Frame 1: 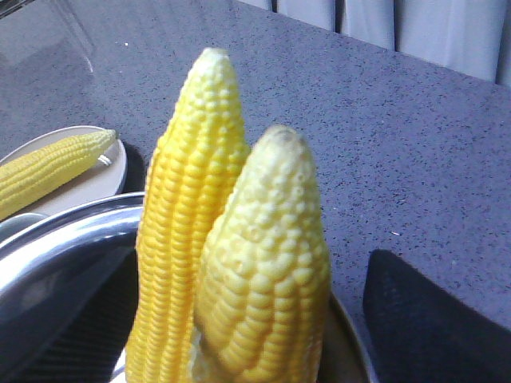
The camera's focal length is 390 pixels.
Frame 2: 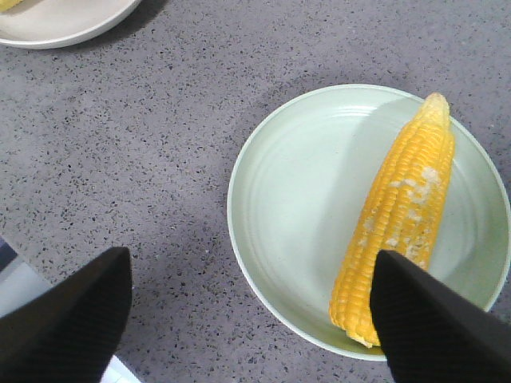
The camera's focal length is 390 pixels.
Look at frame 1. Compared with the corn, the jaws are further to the right in the image.
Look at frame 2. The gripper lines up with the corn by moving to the right.
